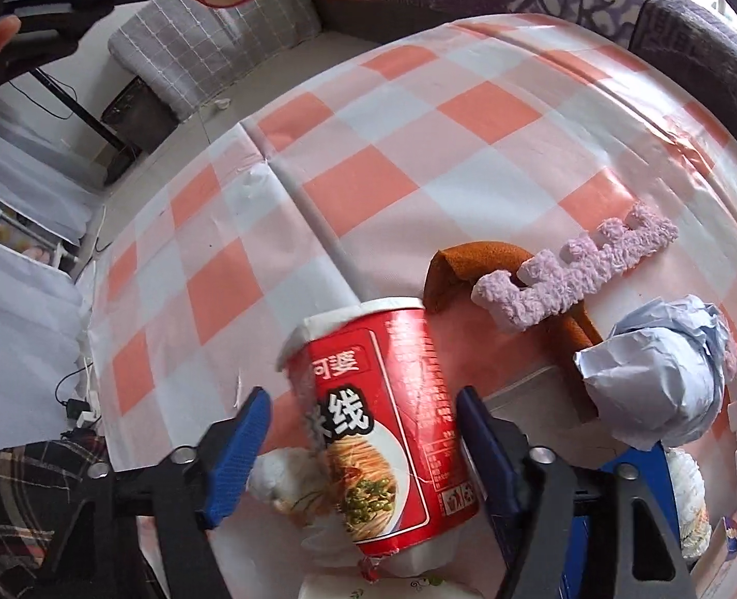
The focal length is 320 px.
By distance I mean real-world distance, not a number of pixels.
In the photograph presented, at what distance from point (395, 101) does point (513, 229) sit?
0.138 metres

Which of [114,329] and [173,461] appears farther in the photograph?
[114,329]

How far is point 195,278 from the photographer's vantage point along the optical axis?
0.203m

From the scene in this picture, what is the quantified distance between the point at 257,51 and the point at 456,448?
131.5 cm

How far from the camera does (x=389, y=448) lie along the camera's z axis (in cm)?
9.1

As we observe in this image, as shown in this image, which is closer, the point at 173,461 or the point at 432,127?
the point at 173,461

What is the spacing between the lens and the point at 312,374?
0.106 meters

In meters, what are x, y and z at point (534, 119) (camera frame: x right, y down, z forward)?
(0.112, -0.123, 0.169)

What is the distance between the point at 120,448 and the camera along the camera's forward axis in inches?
6.84

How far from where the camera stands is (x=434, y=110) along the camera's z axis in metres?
0.194

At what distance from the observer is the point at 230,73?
88.5 cm

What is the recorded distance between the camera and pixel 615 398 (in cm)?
6.7

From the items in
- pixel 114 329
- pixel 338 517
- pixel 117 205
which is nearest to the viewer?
pixel 338 517

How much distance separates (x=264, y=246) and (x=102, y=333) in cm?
20.2

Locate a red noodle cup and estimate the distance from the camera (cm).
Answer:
[381, 425], 9.4 cm

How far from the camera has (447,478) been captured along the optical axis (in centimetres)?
8.6

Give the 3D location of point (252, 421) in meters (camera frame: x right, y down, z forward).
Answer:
(-0.038, 0.040, 0.094)

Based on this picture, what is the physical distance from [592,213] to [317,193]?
166 mm
